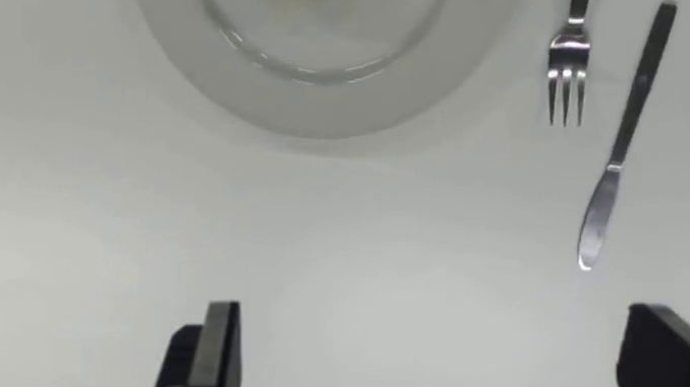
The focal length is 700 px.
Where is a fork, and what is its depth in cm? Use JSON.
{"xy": [569, 47], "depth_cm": 45.7}
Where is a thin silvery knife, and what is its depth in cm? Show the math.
Position in the image: (606, 192)
Edges: (581, 269), (666, 1)
Apparent span = sqrt((666 - 581)**2 + (269 - 1)**2) = 281 px
Physical span ~ 20.4 cm
Depth = focal length * physical span / apparent span = 700 * 20.4 / 281 = 50.8 cm
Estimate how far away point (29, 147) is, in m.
0.592
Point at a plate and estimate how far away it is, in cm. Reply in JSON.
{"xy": [325, 57], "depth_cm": 48.9}
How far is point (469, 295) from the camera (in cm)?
58.5
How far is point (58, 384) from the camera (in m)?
0.753
